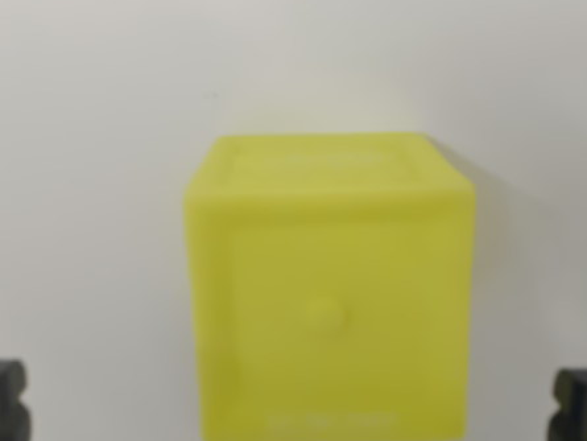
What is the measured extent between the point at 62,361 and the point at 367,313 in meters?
0.10

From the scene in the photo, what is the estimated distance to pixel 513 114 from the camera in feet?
0.55

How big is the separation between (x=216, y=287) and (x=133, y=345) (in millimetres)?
67

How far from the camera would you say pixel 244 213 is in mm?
129

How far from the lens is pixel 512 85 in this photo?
0.17m

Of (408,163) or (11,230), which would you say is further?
(11,230)

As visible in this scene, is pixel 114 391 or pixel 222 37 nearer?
pixel 222 37

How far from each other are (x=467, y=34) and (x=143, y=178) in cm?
9.0

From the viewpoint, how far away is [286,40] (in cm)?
16.4

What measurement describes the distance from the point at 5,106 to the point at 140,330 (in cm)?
6.9

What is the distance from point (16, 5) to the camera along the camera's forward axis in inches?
6.42

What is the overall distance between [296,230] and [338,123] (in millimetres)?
49

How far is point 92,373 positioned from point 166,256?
0.04 m

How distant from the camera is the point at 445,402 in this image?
0.466 feet

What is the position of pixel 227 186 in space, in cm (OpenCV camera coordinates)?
(-1.3, -0.7, 13.3)

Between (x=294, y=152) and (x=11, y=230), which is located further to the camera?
(x=11, y=230)

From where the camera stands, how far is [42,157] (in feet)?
0.57

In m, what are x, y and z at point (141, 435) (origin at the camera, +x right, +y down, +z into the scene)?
(-0.044, 0.063, 0.198)

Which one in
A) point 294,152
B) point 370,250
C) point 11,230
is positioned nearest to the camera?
point 370,250

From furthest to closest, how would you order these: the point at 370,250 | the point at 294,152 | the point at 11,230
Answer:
the point at 11,230 → the point at 294,152 → the point at 370,250

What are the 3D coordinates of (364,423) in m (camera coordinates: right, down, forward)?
(0.015, 0.043, 0.143)

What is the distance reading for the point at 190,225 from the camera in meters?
0.13

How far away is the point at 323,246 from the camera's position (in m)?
0.13
